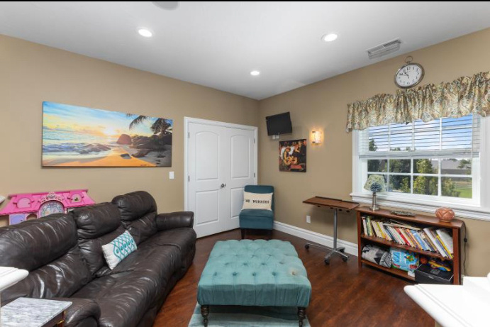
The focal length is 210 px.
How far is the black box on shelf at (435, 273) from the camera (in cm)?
208.4
